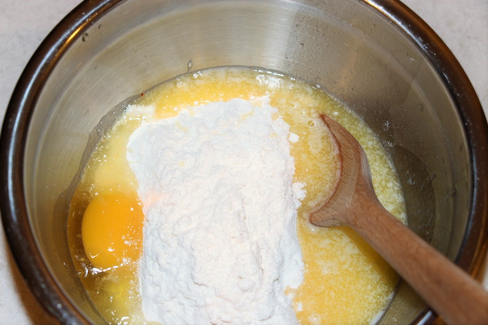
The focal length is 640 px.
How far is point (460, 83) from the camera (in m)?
0.297
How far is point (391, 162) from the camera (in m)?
0.371
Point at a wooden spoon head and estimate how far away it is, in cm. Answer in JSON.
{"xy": [347, 179], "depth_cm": 33.4}
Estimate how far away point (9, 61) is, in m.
0.363
